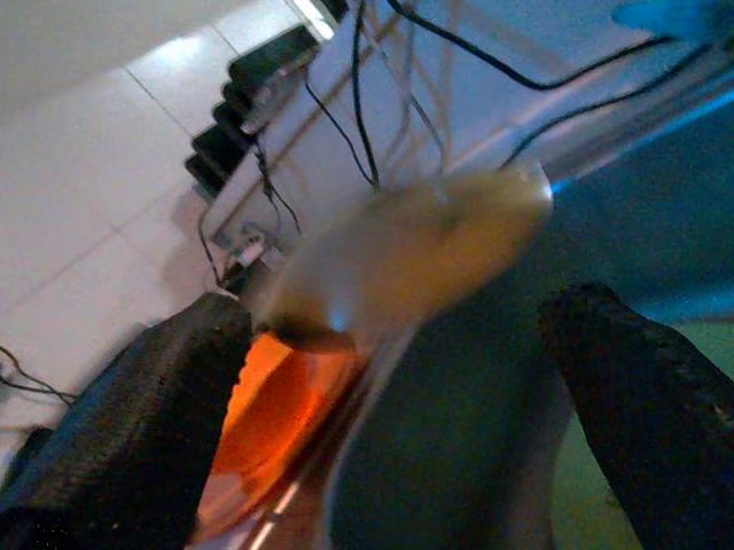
Distance from camera to the point at (513, 32): does it exceed 90 centimetres? Answer yes or no. no
Distance of the point at (438, 30) from the lens? Round it. 40 centimetres
Camera distance of the point at (310, 427)? Round it. 36 centimetres
44 centimetres — is the point at (258, 164) closer than that to the camera? Answer yes or no. no
Along the viewing direction, how far away is the point at (158, 469)? Round it. 6 centimetres
Estimate the distance between the camera and the point at (304, 424). Round it. 37 centimetres
